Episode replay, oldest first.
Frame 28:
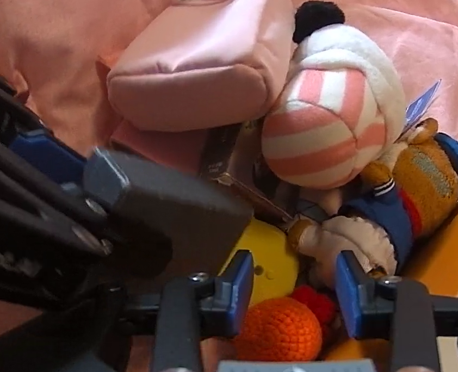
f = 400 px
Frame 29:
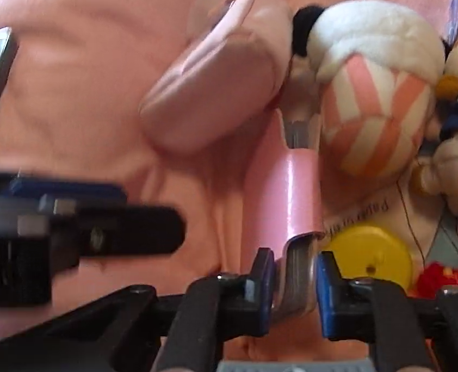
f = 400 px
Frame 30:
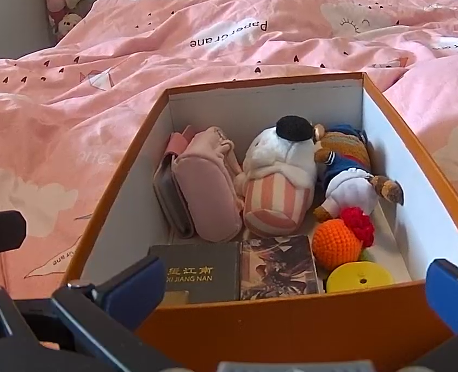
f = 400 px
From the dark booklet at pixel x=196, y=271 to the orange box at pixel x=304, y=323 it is 13.5 centimetres.
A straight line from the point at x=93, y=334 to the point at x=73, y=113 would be 57.7 centimetres long.
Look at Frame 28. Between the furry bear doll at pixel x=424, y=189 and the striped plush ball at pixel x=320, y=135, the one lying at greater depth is the furry bear doll.
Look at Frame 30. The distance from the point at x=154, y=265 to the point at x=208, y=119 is 32.1 centimetres.
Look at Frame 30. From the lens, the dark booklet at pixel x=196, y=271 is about 29.5 centimetres away.
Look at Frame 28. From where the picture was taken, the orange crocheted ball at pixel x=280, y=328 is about 17.5 centimetres away.
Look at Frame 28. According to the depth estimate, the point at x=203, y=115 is 18.6 centimetres from the camera.
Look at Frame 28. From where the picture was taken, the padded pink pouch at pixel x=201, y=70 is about 16.8 centimetres away.
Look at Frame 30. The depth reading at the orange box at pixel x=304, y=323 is 17.3 centimetres.
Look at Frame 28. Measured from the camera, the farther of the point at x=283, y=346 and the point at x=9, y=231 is the point at x=283, y=346.
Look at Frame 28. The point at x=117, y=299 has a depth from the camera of 8.9 centimetres.
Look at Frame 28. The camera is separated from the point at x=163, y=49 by 18.5 centimetres.
